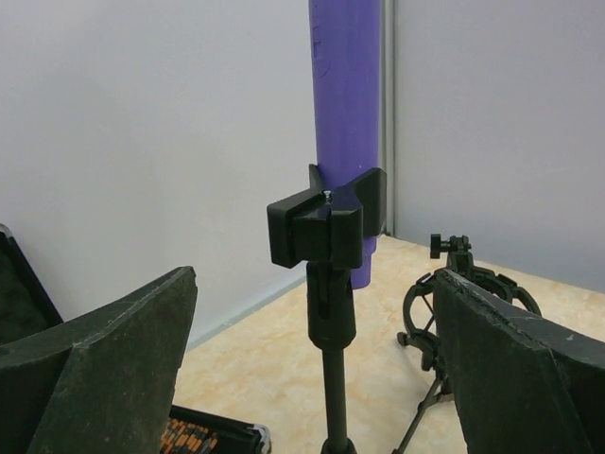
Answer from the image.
<question>Of the purple microphone at <344, 86> and the spot at <578, 376>, which is a longer way from the camera? Use a full sentence.</question>
<answer>For the purple microphone at <344, 86> versus the spot at <578, 376>, the deeper object is the purple microphone at <344, 86>.</answer>
<question>Of the spot at <324, 327> and the spot at <288, 105>, which is a longer way from the camera? Use a full sentence.</question>
<answer>For the spot at <324, 327> versus the spot at <288, 105>, the deeper object is the spot at <288, 105>.</answer>
<question>Of the spot at <92, 175> and the spot at <346, 79>, which is a longer way from the camera? Use a full sentence.</question>
<answer>For the spot at <92, 175> versus the spot at <346, 79>, the deeper object is the spot at <92, 175>.</answer>
<question>Of the spot at <516, 166> and the spot at <5, 299>, which is a longer way from the camera? Use a full sentence.</question>
<answer>For the spot at <516, 166> versus the spot at <5, 299>, the deeper object is the spot at <516, 166>.</answer>
<question>how far between the purple microphone at <344, 86> and the spot at <288, 105>
A rough figure will do. Use a full sentence.</question>
<answer>Measured in 3D, the distance from the purple microphone at <344, 86> to the spot at <288, 105> is 478 millimeters.</answer>
